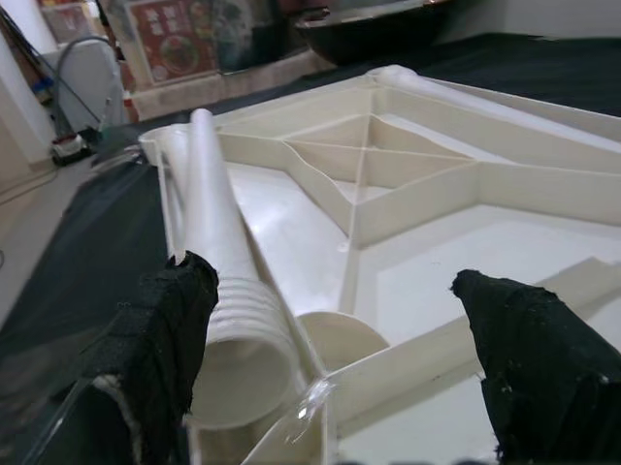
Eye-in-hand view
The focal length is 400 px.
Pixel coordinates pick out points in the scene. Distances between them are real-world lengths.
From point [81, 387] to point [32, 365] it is 8.6 in.
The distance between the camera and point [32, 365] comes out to 8.8 in.
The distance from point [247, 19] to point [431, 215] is 36.5 in.
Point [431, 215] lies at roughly 10.6 in from the camera.
